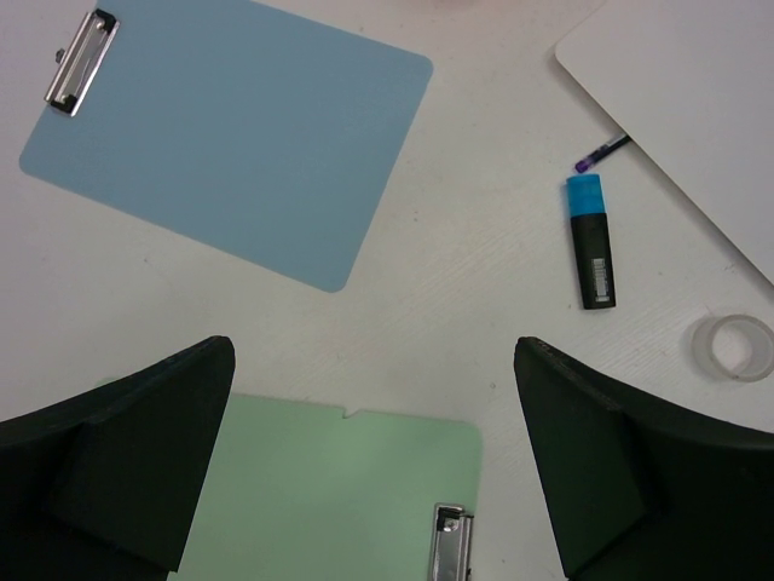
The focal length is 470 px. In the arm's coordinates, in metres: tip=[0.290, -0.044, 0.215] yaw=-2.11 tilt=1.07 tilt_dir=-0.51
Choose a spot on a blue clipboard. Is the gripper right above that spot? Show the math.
Blue clipboard: at (230, 133)
Where the gripper would land: (399, 368)
Error right in the image ≈ -0.141 m
Error up in the image ≈ 0.197 m
Image right, in the arm's axes = (cos(yaw), sin(yaw)) = (cos(-2.11), sin(-2.11)) = (-0.513, -0.858)
Image up, in the arm's axes = (-sin(yaw), cos(yaw)) = (0.858, -0.513)
Move = error right * image right + error up * image up = -0.141 * (-0.513, -0.858) + 0.197 * (0.858, -0.513) = (0.241, 0.020) m
Goal = tip + move = (0.290, -0.044) + (0.241, 0.020) = (0.531, -0.024) m
Length of the move = sqrt(0.241^2 + 0.020^2) = 0.242 m
Lined up (within 0.02 m)? 0.242 >= 0.02, so no
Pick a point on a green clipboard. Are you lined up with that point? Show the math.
Green clipboard: at (339, 496)
Where the gripper would land: (399, 368)
Error right in the image ≈ -0.047 m
Error up in the image ≈ -0.095 m
Image right, in the arm's axes = (cos(yaw), sin(yaw)) = (cos(-2.11), sin(-2.11)) = (-0.513, -0.858)
Image up, in the arm's axes = (-sin(yaw), cos(yaw)) = (0.858, -0.513)
Move = error right * image right + error up * image up = -0.047 * (-0.513, -0.858) + (-0.095) * (0.858, -0.513) = (-0.057, 0.089) m
Goal = tip + move = (0.290, -0.044) + (-0.057, 0.089) = (0.233, 0.045) m
Length of the move = sqrt((-0.057)^2 + 0.089^2) = 0.106 m
Lined up (within 0.02 m)? 0.106 >= 0.02, so no
